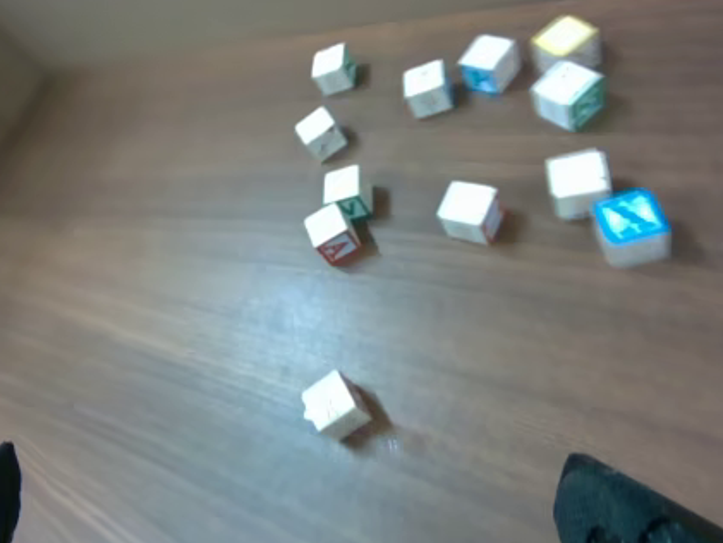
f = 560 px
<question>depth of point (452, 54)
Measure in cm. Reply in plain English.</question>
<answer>Point (452, 54) lies at roughly 50.9 cm from the camera.</answer>
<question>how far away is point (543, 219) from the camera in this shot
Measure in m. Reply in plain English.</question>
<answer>Seen from the camera, point (543, 219) lies at a depth of 0.398 m.</answer>
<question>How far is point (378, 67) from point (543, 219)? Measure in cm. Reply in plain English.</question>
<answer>Measured point to point, point (378, 67) and point (543, 219) are 24.0 cm apart.</answer>
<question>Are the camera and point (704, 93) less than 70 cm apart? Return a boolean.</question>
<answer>True</answer>
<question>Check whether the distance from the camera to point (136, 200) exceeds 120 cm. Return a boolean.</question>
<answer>False</answer>
